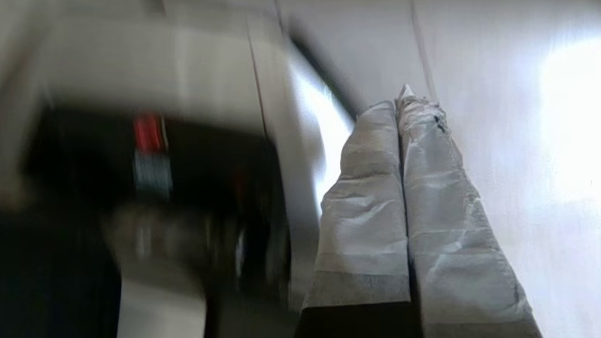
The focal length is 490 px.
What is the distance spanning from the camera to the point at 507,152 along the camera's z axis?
62.9 centimetres

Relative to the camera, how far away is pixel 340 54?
673mm

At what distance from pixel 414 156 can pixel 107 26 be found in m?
0.47

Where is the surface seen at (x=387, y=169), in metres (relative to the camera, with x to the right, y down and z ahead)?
(0.018, 0.000, 0.100)

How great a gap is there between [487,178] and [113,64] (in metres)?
0.48

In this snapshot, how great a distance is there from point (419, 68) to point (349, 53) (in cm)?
10.0

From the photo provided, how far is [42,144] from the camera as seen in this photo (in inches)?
21.86

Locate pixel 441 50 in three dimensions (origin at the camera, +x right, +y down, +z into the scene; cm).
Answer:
(19.1, -15.9, 62.7)

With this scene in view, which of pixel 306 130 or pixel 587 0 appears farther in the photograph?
pixel 587 0

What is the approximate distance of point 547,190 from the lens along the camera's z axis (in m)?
0.62

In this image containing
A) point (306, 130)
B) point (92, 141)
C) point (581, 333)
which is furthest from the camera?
point (581, 333)

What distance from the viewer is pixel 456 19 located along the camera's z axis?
0.61 meters

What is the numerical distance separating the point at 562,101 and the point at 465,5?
178 mm

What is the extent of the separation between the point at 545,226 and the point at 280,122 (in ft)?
1.36

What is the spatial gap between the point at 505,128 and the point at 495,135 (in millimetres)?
16

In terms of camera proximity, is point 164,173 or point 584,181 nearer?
point 164,173

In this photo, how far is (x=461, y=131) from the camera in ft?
2.11

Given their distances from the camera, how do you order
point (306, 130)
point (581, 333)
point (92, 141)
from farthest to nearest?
point (581, 333) → point (92, 141) → point (306, 130)

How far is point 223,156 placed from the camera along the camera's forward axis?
484 mm

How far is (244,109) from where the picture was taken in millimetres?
462

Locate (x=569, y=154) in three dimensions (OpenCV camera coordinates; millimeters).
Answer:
(356, -18, 603)

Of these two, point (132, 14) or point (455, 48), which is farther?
point (455, 48)

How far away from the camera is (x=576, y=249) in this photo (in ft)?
2.06
